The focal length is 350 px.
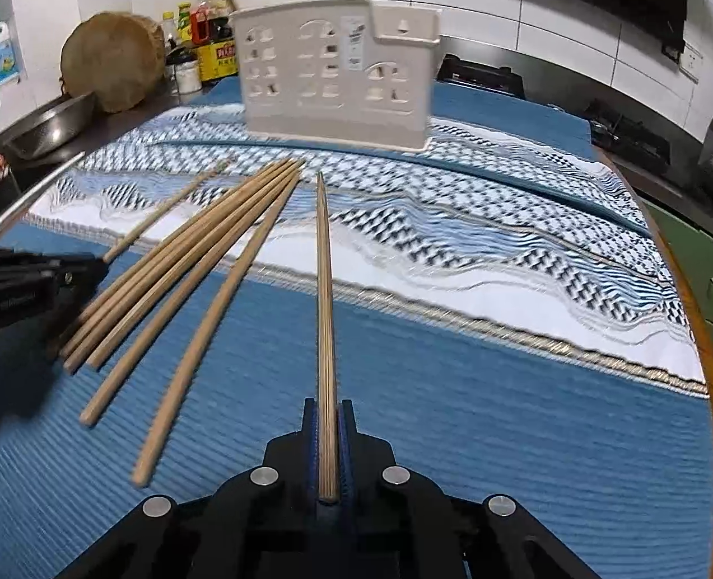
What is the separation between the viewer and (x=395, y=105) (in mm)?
268

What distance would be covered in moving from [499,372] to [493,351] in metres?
0.01

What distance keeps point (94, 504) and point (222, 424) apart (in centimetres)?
7.2

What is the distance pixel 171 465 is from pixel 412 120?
0.30 m

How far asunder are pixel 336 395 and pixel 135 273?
148mm

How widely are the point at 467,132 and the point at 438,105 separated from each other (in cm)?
10.6

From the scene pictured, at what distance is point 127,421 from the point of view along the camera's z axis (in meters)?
0.12

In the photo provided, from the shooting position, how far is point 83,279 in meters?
0.16

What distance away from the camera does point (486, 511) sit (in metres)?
0.06

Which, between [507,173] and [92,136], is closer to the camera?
[507,173]

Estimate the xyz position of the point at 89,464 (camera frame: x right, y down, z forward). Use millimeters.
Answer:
(-117, 75, 103)

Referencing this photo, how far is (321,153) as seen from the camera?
298mm

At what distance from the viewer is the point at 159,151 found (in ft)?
1.06

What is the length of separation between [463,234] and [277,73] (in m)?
0.23

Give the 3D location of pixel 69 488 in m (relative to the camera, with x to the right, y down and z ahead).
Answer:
(-0.125, 0.085, 0.092)

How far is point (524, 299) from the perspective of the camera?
6.99 inches

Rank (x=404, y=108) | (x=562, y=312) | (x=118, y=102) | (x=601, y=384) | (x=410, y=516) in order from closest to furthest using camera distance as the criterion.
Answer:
(x=410, y=516) → (x=601, y=384) → (x=562, y=312) → (x=404, y=108) → (x=118, y=102)

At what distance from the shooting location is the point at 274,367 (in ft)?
0.48

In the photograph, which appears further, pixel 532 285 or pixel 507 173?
pixel 507 173

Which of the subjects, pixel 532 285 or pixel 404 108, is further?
pixel 404 108

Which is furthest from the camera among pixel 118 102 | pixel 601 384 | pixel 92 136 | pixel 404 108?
pixel 118 102

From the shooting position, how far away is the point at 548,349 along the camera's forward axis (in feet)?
0.51

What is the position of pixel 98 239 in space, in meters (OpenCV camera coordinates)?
(-0.203, -0.046, 0.217)
